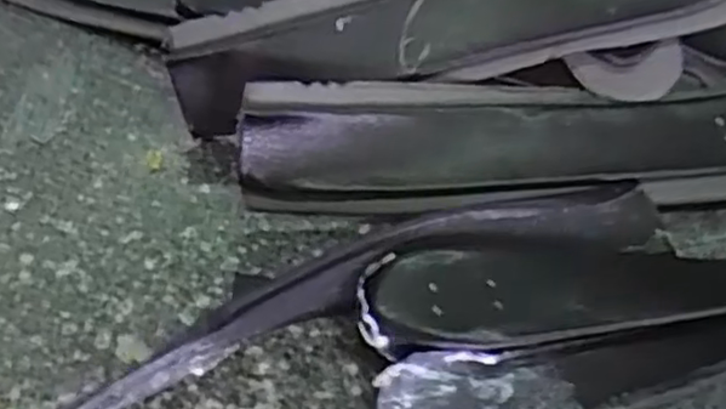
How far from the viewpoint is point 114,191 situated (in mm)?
218

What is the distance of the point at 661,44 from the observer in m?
0.231

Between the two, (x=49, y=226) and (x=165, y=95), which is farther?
(x=165, y=95)

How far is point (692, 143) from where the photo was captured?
228 mm

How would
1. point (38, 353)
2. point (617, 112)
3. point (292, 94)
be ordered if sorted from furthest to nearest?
point (617, 112)
point (292, 94)
point (38, 353)

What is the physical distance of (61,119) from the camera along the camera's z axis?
0.775 ft

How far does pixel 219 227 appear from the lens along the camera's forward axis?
0.213 meters

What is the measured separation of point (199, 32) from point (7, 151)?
65 millimetres

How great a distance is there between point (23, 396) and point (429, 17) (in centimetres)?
14.5

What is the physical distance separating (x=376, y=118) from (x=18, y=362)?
10.8 centimetres

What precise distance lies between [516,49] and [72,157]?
131mm

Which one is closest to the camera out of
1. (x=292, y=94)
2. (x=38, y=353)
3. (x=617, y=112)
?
(x=38, y=353)

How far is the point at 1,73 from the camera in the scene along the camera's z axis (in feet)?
0.808

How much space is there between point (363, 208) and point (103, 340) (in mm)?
75

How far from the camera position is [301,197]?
8.32 inches

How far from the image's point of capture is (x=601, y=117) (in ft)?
0.745

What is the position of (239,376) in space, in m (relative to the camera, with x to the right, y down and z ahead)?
(-0.029, 0.040, 0.185)

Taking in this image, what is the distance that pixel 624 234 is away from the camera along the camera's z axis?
0.689 feet

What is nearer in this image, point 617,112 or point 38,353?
point 38,353

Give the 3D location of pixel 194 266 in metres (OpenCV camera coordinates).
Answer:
(-0.044, 0.016, 0.205)

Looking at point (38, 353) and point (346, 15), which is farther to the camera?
point (346, 15)

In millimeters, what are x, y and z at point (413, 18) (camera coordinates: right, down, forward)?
(14, -52, 225)

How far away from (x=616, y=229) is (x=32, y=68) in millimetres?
183
